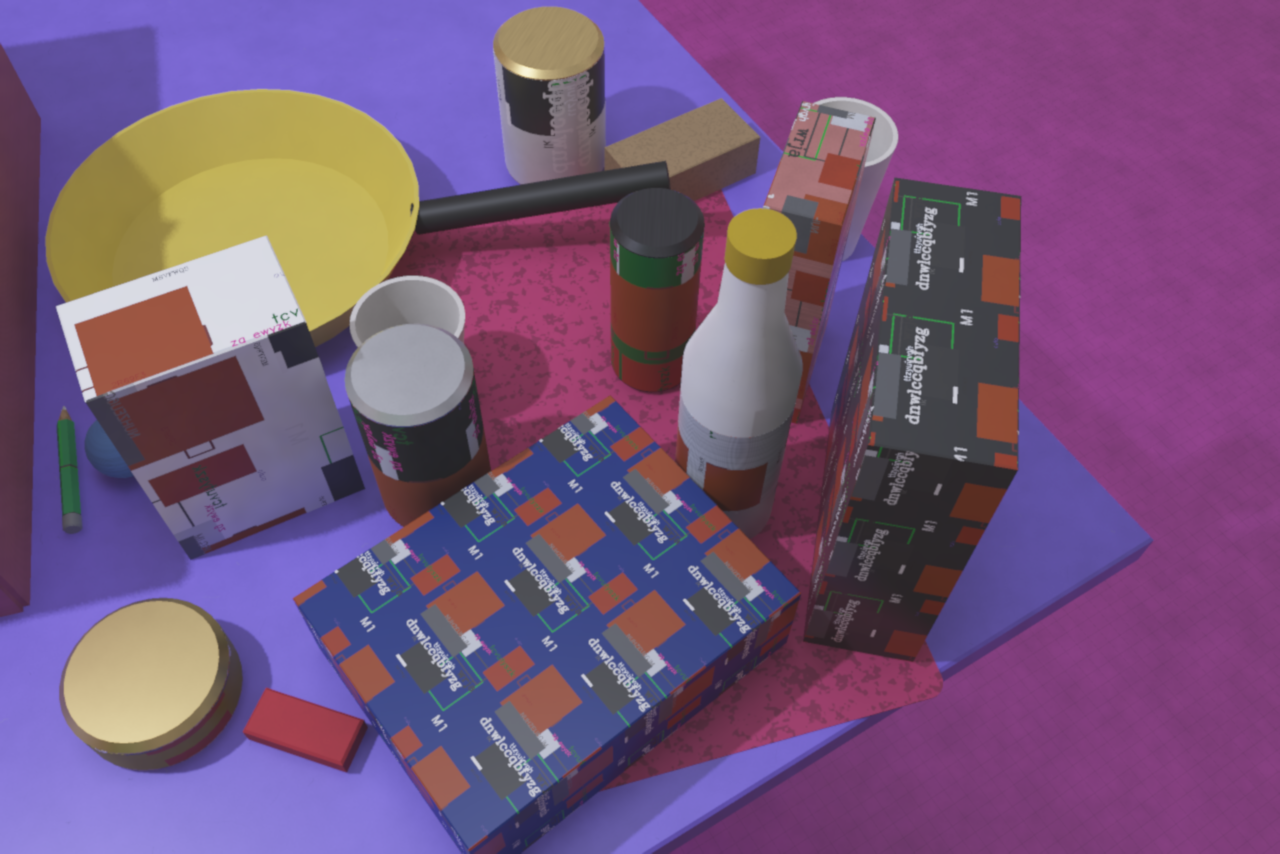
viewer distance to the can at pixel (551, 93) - 29.6 inches.
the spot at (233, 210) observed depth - 32.0 inches.
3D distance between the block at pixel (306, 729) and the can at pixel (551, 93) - 16.6 inches.
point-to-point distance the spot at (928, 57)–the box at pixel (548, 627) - 77.7 inches.
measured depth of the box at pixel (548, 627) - 22.6 inches.
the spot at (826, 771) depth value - 57.8 inches.
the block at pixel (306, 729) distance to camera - 23.4 inches.
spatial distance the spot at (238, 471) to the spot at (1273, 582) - 59.6 inches.
